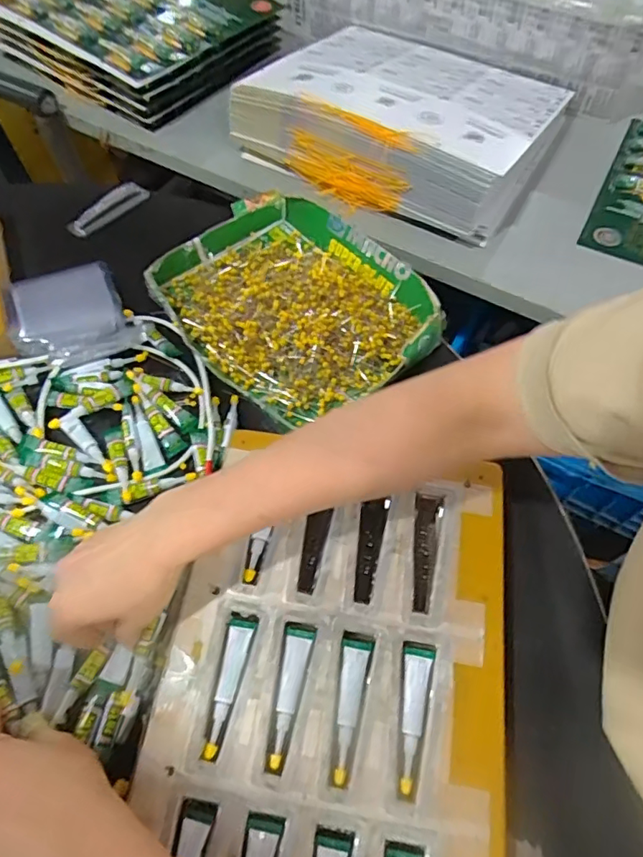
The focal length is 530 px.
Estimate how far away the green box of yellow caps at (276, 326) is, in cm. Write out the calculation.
Opposite edges: (232, 204), (371, 392)
Physical size: about 23.9 cm
Apparent size = sqrt((371 - 232)^2 + (392 - 204)^2) = 234 px
Depth = focal length * physical size / apparent size = 530 * 23.9 / 234 = 54.1 cm
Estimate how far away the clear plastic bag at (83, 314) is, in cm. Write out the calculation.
Opposite edges: (8, 333), (122, 304)
Physical size: about 11.9 cm
Apparent size = sqrt((122 - 8)^2 + (333 - 304)^2) = 118 px
Depth = focal length * physical size / apparent size = 530 * 11.9 / 118 = 53.4 cm
